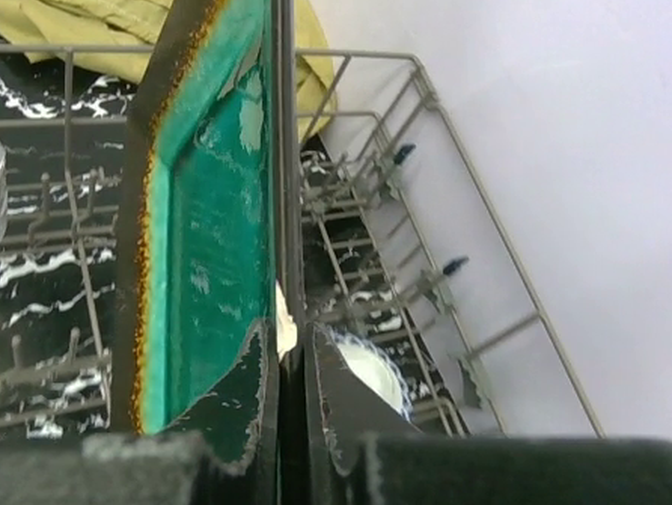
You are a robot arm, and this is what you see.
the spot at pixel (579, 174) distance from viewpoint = 36.9 centimeters
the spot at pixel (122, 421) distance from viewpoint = 27.1 centimeters
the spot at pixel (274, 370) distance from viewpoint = 10.8 centimeters
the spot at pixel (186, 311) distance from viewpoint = 24.0 centimeters
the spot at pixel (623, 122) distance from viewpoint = 34.1 centimeters
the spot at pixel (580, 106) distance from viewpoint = 36.0 centimeters
